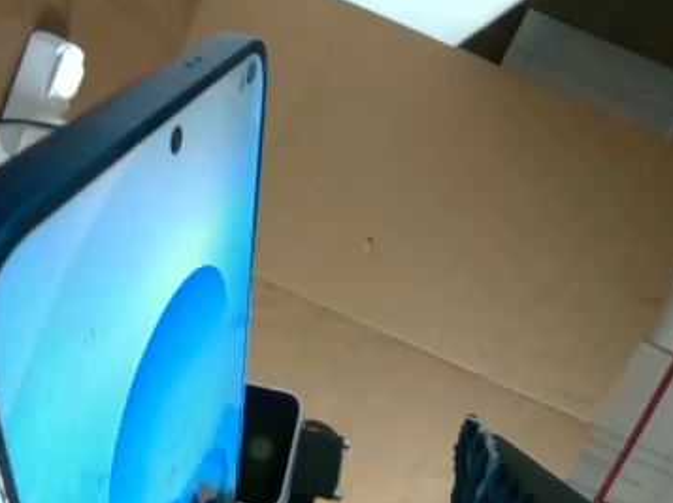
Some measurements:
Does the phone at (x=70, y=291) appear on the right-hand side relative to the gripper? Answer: No
